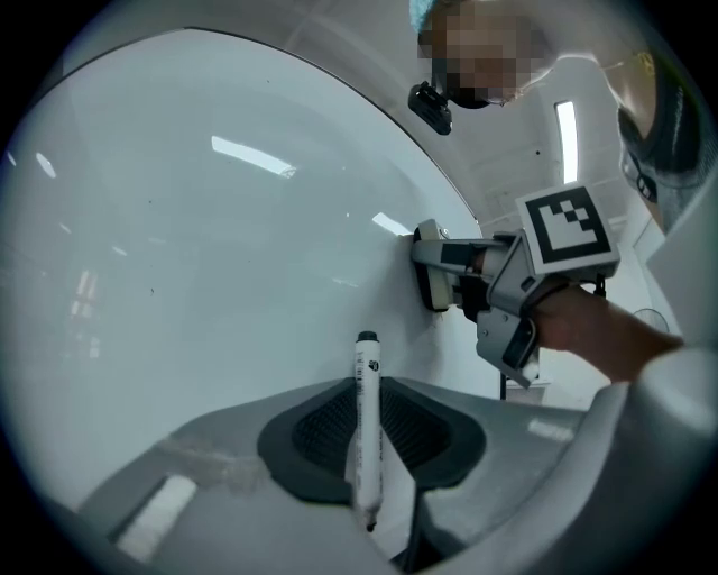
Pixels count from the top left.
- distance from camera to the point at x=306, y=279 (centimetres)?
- 10.5 centimeters
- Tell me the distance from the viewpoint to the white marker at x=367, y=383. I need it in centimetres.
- 10.1 centimeters
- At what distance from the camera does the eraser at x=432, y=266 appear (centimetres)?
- 16.7 centimeters
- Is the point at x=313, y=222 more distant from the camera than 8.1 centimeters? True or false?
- True
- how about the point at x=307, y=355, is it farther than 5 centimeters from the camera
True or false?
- True
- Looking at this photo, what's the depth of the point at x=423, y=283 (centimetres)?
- 19.1 centimeters
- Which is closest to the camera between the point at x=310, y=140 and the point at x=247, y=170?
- The point at x=247, y=170
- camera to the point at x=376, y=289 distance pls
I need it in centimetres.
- 14.4 centimeters
